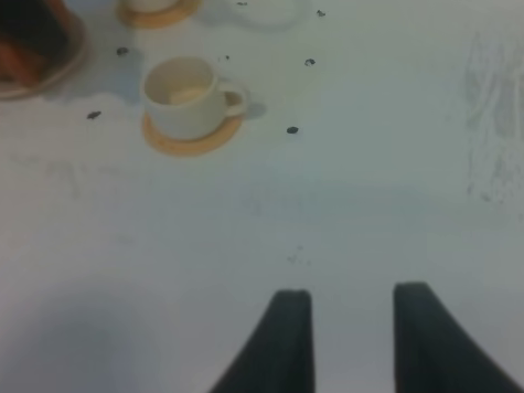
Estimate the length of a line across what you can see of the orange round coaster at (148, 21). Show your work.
Real size: about 6.8 cm
Edge pixels: (119, 18), (197, 8)
Size in pixels = sqrt((197 - 119)^2 + (18 - 8)^2) = 79 px
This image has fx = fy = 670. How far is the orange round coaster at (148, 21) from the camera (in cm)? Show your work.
Distance = focal length * real size / size in pixels = 670 * 6.8 / 79 = 57.7 cm
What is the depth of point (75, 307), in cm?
40.1
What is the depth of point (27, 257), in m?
0.427
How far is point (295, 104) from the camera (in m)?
0.498
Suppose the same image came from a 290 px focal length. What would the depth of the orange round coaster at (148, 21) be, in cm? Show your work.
Distance = focal length * real size / size in pixels = 290 * 6.8 / 79 = 25.0 cm
